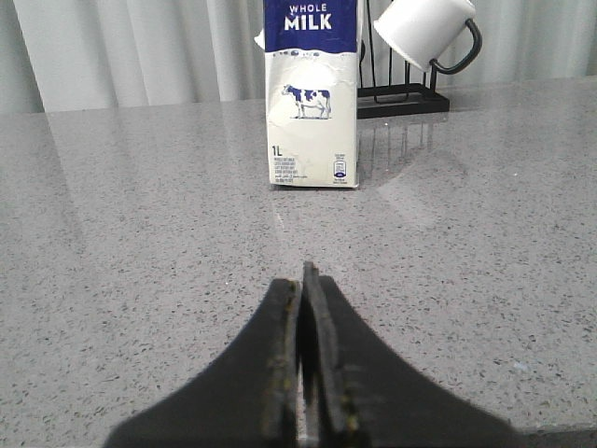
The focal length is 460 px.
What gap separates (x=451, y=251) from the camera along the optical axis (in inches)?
11.32

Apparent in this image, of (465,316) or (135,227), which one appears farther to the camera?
(135,227)

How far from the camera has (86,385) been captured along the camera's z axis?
20.7 cm

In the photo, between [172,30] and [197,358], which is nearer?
[197,358]

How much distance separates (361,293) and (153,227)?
0.576ft

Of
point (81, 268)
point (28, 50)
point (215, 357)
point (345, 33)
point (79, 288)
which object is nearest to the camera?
point (215, 357)

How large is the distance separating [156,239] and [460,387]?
0.738ft

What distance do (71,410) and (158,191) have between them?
23.9 cm

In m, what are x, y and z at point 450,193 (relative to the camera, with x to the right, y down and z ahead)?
(0.121, -0.008, 0.367)

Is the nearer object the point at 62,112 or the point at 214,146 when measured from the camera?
the point at 214,146

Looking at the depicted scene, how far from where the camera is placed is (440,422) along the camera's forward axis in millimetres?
60

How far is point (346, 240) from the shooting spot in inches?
12.16

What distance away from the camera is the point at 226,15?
706 millimetres

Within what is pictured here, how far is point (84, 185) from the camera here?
438 mm

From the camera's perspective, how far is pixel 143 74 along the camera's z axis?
0.742 meters

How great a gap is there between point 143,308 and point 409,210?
198mm

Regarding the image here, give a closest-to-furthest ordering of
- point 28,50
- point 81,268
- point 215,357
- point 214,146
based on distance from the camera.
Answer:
point 215,357 < point 81,268 < point 214,146 < point 28,50

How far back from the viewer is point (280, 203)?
37.0 cm

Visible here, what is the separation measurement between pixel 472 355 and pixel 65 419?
0.177 metres

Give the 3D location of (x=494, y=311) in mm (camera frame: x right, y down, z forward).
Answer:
(99, 55, 234)

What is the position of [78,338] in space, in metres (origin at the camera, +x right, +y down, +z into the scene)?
(-0.113, 0.069, 0.237)

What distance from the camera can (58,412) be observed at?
19.5 centimetres

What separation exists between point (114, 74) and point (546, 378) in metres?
0.751
